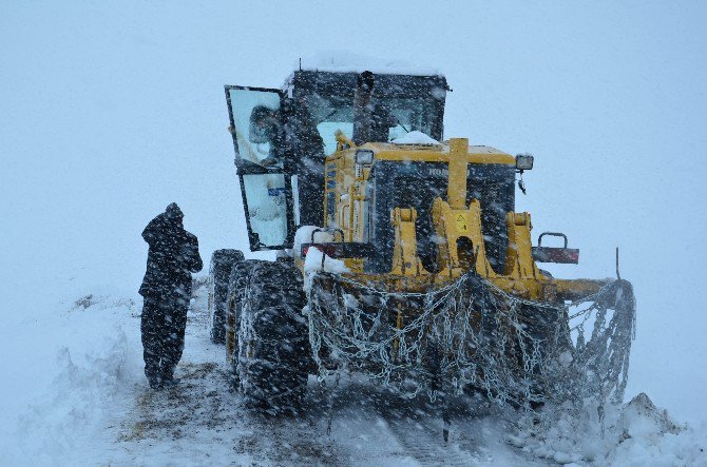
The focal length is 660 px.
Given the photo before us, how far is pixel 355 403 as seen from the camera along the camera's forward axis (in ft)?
19.6

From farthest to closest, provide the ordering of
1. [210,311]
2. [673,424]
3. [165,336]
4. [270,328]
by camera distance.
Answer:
[210,311], [165,336], [270,328], [673,424]

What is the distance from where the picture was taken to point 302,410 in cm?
561

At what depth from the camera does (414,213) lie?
5688 mm

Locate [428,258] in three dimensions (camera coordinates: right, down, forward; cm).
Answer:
(66, 22, 580)

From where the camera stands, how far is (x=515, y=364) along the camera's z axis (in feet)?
16.5

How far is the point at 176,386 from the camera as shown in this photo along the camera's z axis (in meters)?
6.56

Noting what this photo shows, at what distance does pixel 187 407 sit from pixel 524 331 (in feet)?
9.68

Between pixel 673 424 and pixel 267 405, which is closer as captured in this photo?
pixel 673 424

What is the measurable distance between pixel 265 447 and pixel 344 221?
2.82m

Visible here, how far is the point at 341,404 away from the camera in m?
5.94

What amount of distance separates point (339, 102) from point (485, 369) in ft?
13.1

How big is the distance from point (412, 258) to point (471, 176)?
108 cm

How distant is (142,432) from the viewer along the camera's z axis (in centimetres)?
494

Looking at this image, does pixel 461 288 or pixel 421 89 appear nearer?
pixel 461 288

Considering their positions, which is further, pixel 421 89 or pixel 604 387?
pixel 421 89

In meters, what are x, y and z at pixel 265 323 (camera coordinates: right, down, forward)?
(-0.72, 0.73, 5.40)

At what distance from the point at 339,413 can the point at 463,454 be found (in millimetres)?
1366

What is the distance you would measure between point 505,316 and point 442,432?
3.35ft

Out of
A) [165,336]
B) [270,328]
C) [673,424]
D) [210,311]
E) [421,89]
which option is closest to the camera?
[673,424]

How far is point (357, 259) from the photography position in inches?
256

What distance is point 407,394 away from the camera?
5270 millimetres

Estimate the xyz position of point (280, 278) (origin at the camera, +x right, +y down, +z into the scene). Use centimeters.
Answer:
(-62, 38, 559)
